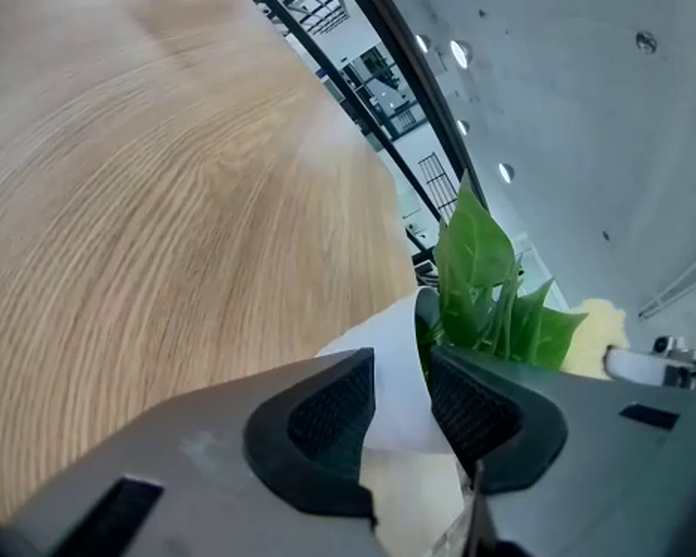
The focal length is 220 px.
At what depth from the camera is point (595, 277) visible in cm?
305.1

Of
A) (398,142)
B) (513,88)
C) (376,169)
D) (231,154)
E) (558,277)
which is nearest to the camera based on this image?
(231,154)

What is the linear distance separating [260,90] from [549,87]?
16.123ft

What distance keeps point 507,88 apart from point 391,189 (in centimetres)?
572.2

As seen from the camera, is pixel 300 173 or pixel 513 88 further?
pixel 513 88

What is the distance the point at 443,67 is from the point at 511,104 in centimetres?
222.4

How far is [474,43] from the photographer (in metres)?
2.83

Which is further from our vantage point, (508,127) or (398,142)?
(398,142)

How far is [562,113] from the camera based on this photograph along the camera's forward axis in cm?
212.3

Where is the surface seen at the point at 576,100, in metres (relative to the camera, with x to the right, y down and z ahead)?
(3.392, -2.643, 1.642)

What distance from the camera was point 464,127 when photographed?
5.51 metres

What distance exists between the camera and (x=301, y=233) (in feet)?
0.74

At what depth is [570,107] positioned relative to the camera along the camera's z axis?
6.121 ft

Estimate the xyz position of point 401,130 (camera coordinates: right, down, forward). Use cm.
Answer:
(181.5, -545.7, 700.7)

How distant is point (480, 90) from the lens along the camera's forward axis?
4078 mm

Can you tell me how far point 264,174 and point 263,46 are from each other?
317mm

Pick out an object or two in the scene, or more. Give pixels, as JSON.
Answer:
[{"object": "white pot", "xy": [389, 371]}]

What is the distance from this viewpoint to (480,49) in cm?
284.4
